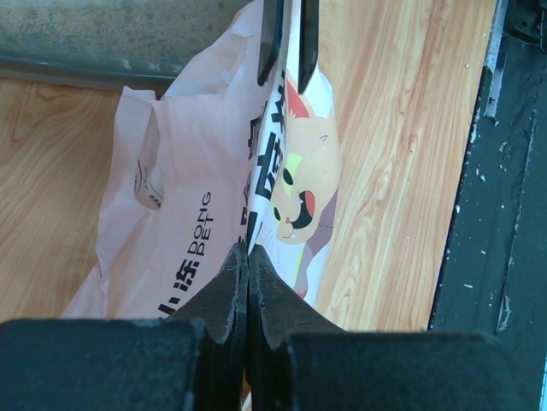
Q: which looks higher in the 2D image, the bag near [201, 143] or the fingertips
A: The bag near [201, 143] is higher in the 2D image.
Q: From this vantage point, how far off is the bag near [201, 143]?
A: 181 mm from the camera.
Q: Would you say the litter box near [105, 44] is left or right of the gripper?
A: Easy: left.
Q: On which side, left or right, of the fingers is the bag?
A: I'm going with left.
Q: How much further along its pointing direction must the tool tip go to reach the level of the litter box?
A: 142 mm from the fingertips.
